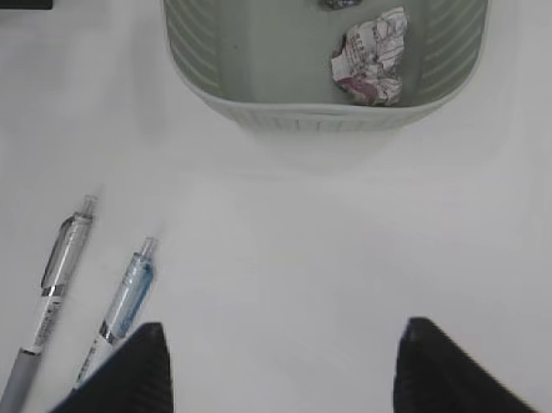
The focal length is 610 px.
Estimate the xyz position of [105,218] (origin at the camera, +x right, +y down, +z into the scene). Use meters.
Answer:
(-0.103, 0.008, 0.374)

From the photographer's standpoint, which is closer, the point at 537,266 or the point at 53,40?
the point at 537,266

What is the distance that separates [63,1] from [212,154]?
5.41 inches

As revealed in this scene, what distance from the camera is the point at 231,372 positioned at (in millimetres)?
360

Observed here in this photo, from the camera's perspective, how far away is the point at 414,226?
36.6 cm

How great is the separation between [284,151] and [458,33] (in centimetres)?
12.0

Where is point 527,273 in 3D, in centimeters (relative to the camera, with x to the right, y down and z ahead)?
(14.8, 4.0, 36.0)

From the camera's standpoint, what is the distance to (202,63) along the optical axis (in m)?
0.338

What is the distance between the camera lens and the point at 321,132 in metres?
0.375

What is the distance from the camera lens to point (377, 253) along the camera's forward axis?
0.365 m

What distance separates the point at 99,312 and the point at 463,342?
0.707 feet

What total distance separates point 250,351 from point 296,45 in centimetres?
18.8

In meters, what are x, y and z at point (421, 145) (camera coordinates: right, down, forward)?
(0.088, -0.037, 0.372)

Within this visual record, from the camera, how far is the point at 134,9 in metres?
0.390

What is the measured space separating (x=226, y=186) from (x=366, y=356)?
0.131 m

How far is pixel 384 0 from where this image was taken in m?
0.382

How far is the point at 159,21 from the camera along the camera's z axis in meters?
0.388

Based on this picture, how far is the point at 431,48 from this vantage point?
363mm

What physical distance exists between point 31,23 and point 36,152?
0.274 feet
